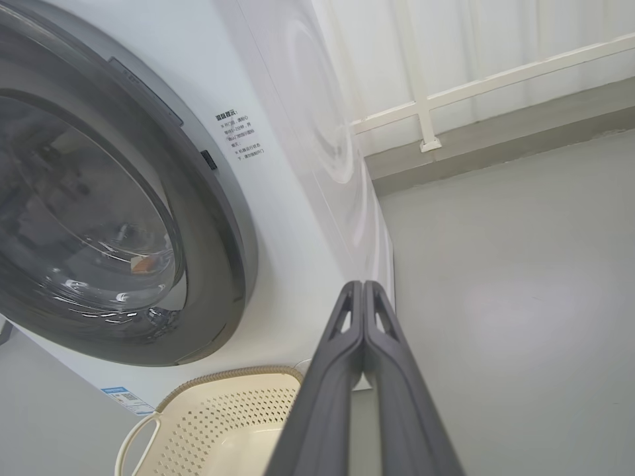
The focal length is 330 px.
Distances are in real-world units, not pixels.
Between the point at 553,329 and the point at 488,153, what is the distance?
638 mm

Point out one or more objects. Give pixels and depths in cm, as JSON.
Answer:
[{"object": "machine", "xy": [301, 166], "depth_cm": 34.4}, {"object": "white railing", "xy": [525, 73], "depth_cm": 88.8}]

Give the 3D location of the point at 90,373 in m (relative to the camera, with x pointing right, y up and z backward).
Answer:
(-0.420, -0.251, -0.623)

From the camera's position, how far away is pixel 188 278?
15.14 inches

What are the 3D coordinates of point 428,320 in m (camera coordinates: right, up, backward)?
(0.218, -0.165, -0.622)

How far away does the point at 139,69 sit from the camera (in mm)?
281

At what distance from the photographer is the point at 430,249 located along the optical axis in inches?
31.02

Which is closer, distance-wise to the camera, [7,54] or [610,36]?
[7,54]

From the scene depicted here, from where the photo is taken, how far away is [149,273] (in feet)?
1.683

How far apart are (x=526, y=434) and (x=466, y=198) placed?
64.8 cm

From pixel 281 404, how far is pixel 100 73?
504 mm

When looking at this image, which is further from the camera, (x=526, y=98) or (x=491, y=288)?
(x=526, y=98)

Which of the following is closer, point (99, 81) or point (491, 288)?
point (99, 81)

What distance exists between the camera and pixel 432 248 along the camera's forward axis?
0.789 meters

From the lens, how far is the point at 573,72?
0.940 metres

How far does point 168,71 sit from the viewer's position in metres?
0.286

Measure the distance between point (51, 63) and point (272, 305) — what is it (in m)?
0.323

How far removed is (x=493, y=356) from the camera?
504 mm
